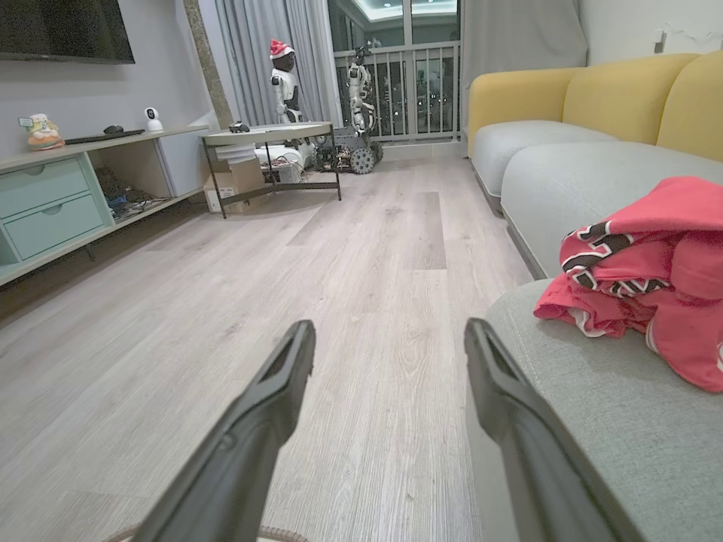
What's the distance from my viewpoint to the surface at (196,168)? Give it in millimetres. The distance between the lens and the surface at (196,168) is 2354 mm.
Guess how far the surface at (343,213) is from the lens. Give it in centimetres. From the lens, the surface at (343,213) is about 221 cm away.
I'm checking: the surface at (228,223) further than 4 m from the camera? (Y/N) N
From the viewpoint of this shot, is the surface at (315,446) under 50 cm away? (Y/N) N
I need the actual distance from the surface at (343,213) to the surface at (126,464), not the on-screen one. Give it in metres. Taking depth into account, the surface at (343,213) and the surface at (126,464) are 1.66 m apart.
